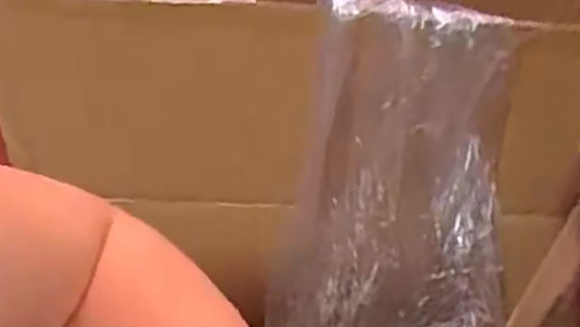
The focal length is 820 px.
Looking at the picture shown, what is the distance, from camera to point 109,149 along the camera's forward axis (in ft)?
2.716

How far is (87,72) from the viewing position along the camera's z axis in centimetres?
71.5

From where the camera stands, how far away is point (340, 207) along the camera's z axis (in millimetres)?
693

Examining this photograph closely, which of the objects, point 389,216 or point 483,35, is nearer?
point 483,35

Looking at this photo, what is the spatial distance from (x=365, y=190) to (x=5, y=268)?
394mm

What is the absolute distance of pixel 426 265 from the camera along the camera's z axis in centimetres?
64.5

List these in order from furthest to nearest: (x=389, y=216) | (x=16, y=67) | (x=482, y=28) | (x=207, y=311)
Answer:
(x=16, y=67), (x=389, y=216), (x=482, y=28), (x=207, y=311)

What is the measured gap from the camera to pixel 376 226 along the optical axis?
25.80 inches

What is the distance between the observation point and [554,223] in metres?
0.776

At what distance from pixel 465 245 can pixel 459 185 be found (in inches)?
1.93

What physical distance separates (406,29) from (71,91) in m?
0.321

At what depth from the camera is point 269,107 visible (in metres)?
0.767

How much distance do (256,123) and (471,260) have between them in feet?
0.832

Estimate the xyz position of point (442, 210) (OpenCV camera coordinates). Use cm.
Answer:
(12.0, 3.7, 64.0)

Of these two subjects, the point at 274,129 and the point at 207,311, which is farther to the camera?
the point at 274,129

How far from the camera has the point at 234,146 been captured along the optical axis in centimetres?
82.9

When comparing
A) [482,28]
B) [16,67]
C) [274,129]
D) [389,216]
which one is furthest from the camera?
[274,129]

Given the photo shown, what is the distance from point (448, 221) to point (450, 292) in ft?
0.205

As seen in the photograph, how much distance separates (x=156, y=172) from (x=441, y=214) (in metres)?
0.343

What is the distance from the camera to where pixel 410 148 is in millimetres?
639

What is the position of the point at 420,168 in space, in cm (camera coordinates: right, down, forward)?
(10.3, 0.4, 63.8)

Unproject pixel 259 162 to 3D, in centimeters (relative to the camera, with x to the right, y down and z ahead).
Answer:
(-3.1, -0.1, 85.4)
